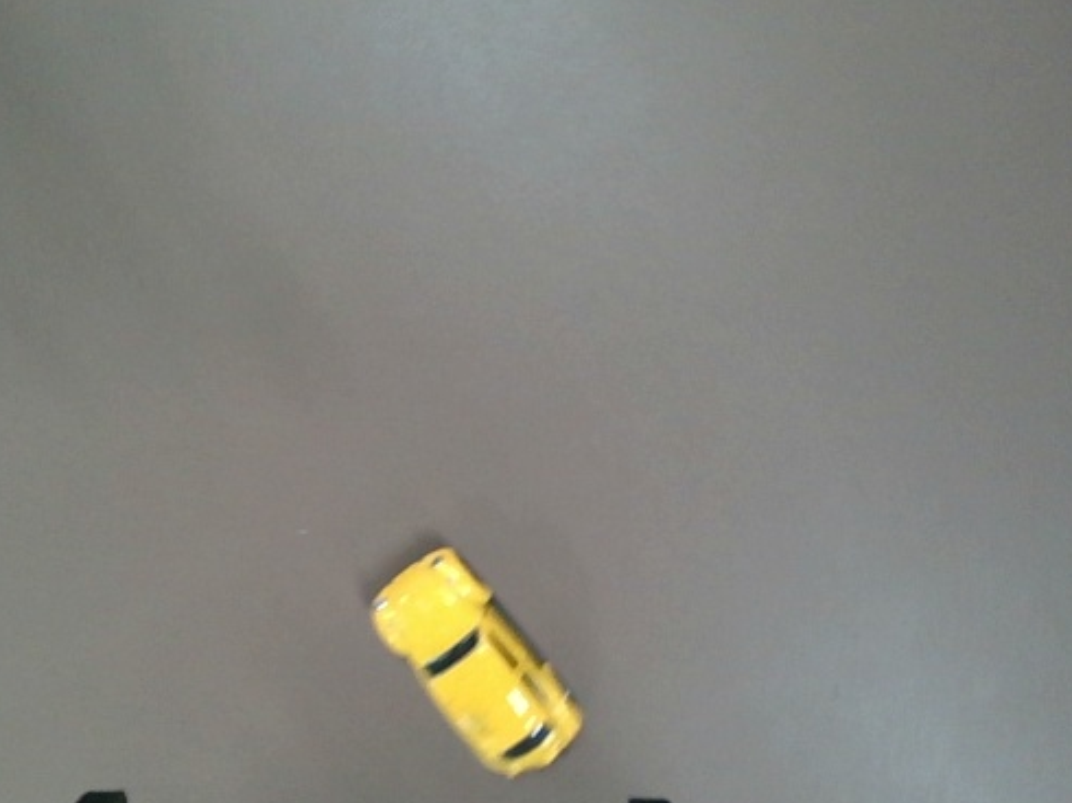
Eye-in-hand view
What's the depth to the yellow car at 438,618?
About 351mm.
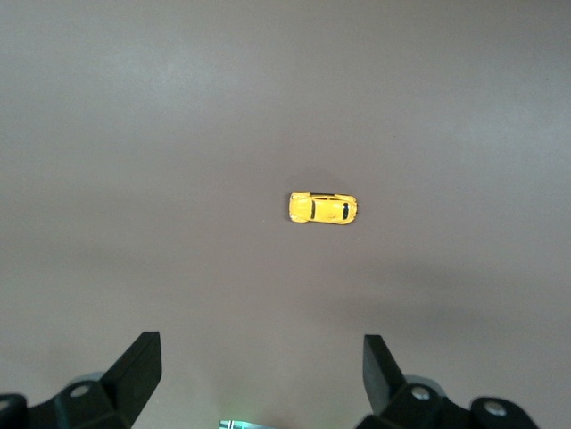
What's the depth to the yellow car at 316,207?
About 528mm.
